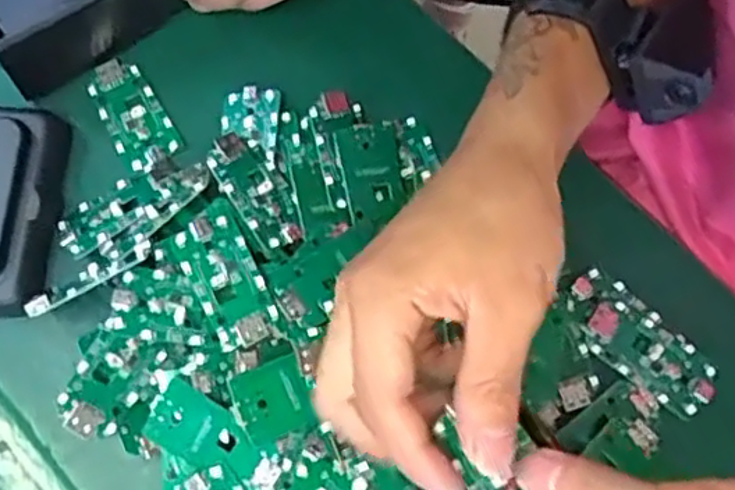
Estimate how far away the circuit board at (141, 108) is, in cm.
42.7
